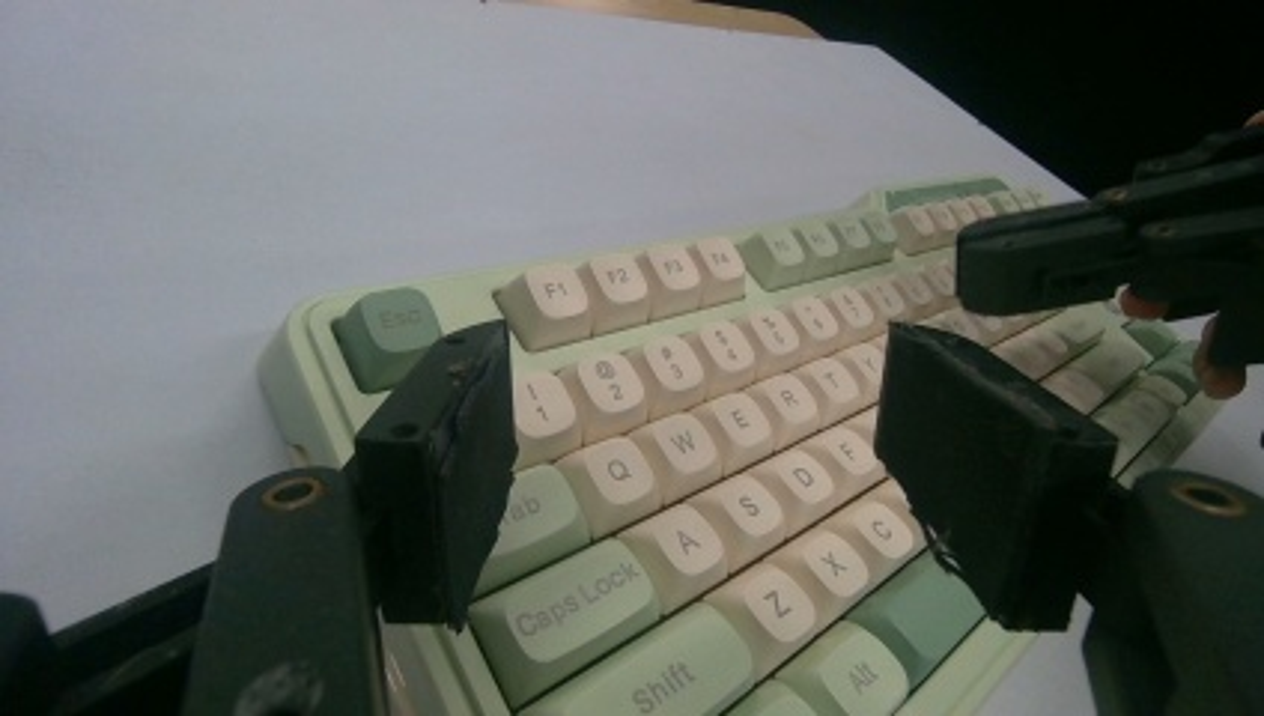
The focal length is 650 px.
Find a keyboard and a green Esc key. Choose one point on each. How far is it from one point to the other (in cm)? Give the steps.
Keyboard: pixel (713, 580), depth ≈ 12.7 cm
Green Esc key: pixel (389, 332), depth ≈ 12.7 cm
Gap across the image ≈ 8.0 cm
Depth gap = 12.7 - 12.7 = 0.0 cm
Distance = √(gap across the image² + depth gap²) = √(8.0² + 0.0²) = 8.0 cm
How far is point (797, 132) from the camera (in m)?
0.380
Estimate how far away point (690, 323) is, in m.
0.177
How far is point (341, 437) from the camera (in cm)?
12.2
